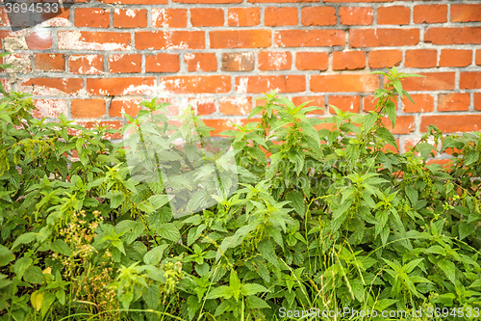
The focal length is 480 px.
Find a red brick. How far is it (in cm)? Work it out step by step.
Position in the image: (93, 40)
Endpoints: (58, 39), (130, 41)
Apparent size = sqrt((130 - 58)^2 + (41 - 39)^2) = 72 px
Real size: about 24.9 cm
Depth = focal length * real size / apparent size = 480 * 24.9 / 72 = 166.0 cm
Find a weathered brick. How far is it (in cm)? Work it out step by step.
Position in the image: (270, 84)
Endpoints: (236, 84), (305, 83)
Apparent size = sqrt((305 - 236)^2 + (84 - 83)^2) = 69 px
Real size: about 24.6 cm
Depth = focal length * real size / apparent size = 480 * 24.6 / 69 = 171.1 cm
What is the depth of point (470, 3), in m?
1.685
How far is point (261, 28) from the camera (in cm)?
166.6
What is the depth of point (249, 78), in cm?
168.8
